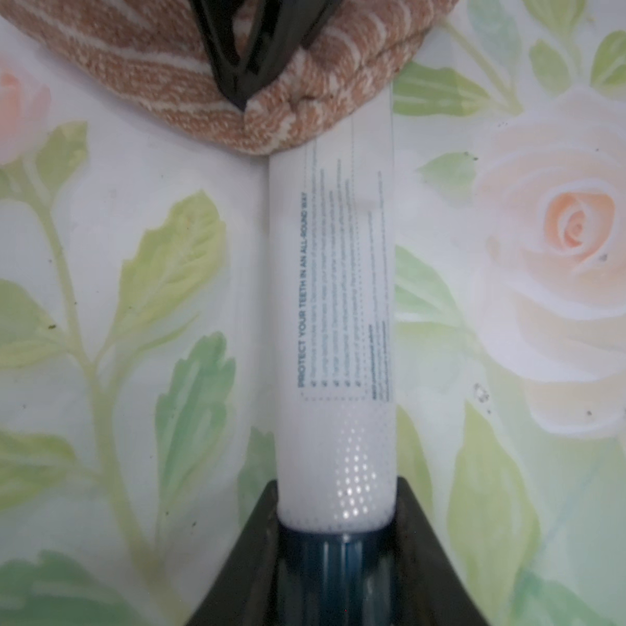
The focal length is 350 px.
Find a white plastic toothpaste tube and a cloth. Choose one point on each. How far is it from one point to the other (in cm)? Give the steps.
White plastic toothpaste tube: at (330, 179), depth: about 10.6 cm
Cloth: at (132, 42), depth: about 11.3 cm
Gap in the image plane: about 7.8 cm
Depth gap = 11.3 - 10.6 = 0.7 cm
Total distance = sqrt(gap in the image plane^2 + depth gap^2) = sqrt(7.8^2 + 0.7^2) = 7.8 cm
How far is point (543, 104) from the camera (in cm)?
14.1
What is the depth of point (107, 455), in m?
0.10
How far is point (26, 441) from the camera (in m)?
0.10
